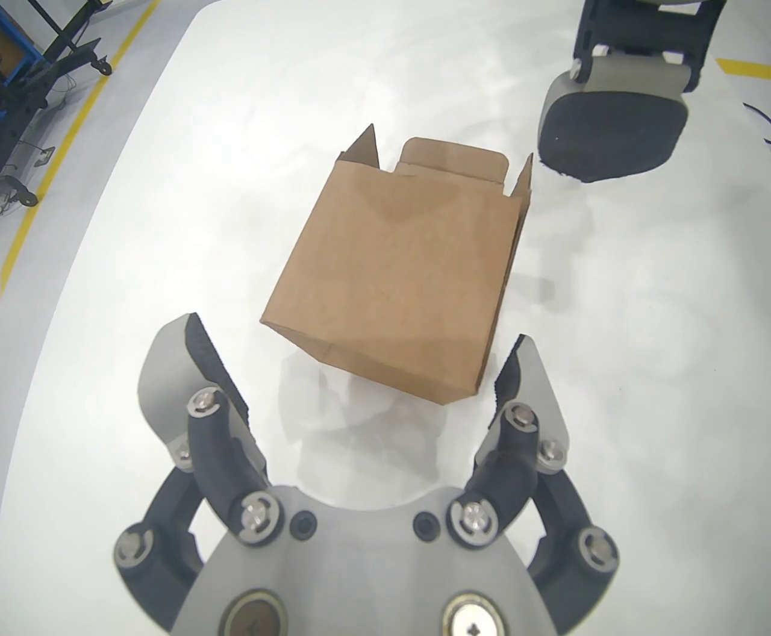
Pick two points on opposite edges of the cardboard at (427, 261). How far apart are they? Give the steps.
Real size: about 7.9 cm
Edge pixels: (305, 225), (504, 285)
Apparent size = sqrt((504 - 305)^2 + (285 - 225)^2) = 208 px
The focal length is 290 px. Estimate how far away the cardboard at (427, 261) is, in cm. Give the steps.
Distance from the camera = focal length * real size / apparent size = 290 * 7.9 / 208 = 11.0 cm
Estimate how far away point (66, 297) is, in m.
0.226
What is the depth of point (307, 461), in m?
0.165
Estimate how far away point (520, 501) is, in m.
0.064
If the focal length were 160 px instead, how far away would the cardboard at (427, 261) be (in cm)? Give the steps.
Distance from the camera = focal length * real size / apparent size = 160 * 7.9 / 208 = 6.1 cm
